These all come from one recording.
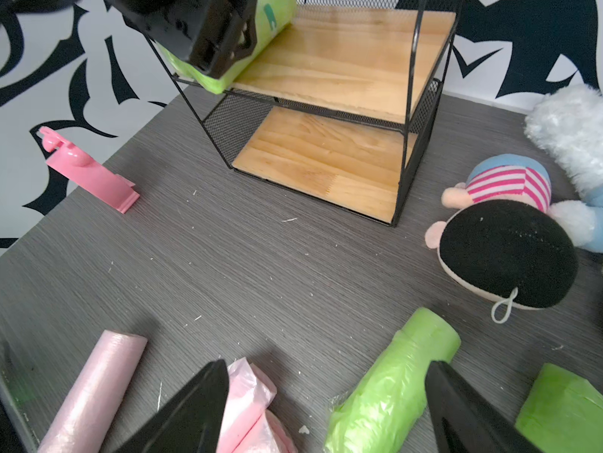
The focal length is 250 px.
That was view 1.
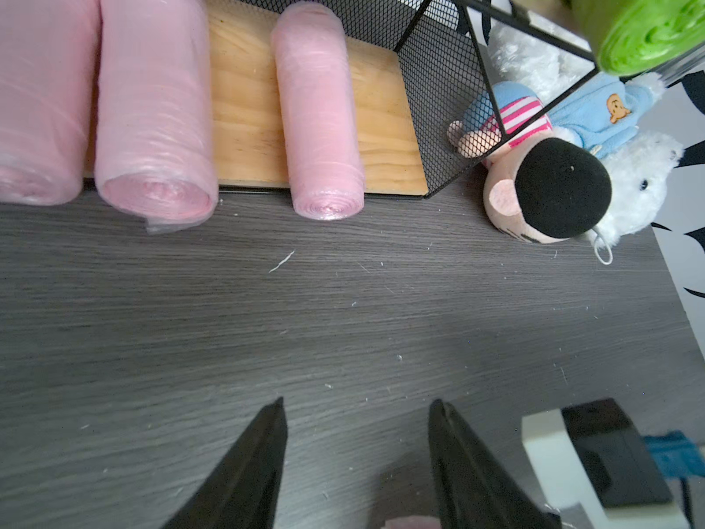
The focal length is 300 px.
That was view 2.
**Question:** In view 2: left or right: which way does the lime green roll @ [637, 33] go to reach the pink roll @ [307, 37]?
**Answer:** Left

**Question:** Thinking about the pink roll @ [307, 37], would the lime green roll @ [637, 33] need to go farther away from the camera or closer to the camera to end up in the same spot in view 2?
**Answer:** Farther

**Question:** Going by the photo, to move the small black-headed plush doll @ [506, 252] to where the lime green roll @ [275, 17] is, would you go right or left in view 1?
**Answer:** Left

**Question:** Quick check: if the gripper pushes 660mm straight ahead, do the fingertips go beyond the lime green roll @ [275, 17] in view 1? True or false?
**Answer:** True

